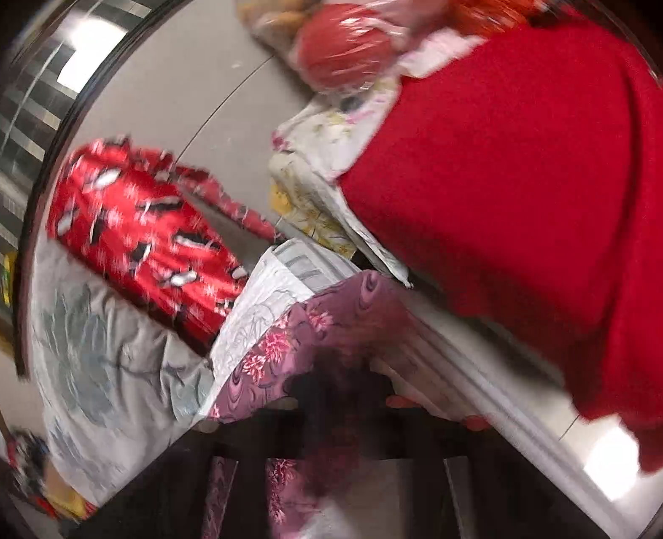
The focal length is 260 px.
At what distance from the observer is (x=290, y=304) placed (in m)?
0.170

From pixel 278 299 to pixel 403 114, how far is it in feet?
0.623

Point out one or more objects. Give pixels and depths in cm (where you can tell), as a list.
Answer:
- plain red cloth [521,186]: 11.0 cm
- plastic bag [344,51]

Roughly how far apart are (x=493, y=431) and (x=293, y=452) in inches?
2.49

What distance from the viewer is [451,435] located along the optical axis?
2.38 inches

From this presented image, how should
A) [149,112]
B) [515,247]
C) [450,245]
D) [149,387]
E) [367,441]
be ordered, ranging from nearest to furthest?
[367,441], [515,247], [450,245], [149,387], [149,112]

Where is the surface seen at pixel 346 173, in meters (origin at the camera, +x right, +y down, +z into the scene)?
(0.014, -0.094, 0.240)

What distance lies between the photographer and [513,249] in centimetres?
11.4

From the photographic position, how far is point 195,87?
0.400 m

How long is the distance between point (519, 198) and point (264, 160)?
53.2cm

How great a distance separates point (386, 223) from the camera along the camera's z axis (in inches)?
8.18

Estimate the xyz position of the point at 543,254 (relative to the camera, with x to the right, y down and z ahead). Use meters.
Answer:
(0.107, -0.009, 0.098)

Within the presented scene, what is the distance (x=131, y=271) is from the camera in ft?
0.764

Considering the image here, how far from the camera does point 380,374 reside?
9.7cm

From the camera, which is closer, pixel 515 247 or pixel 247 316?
pixel 515 247

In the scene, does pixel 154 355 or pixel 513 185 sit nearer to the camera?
pixel 513 185

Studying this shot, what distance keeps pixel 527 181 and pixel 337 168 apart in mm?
177

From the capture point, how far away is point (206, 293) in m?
0.273
